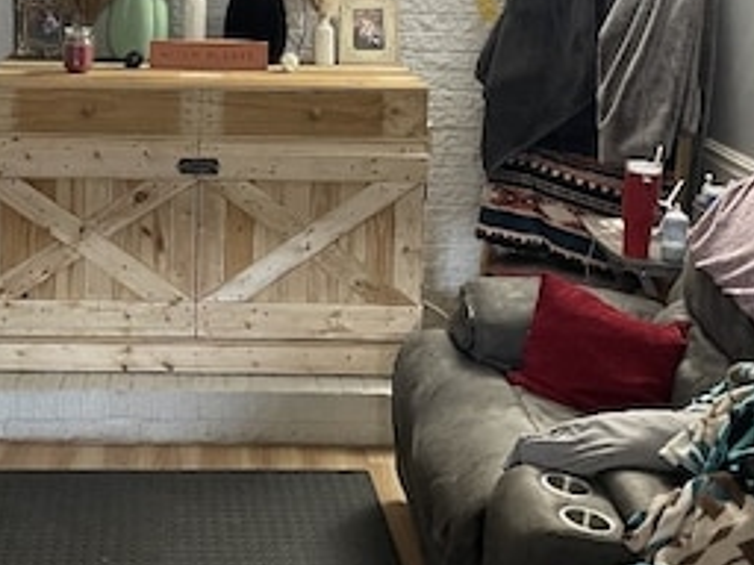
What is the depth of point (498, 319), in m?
3.97
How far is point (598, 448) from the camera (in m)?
3.21
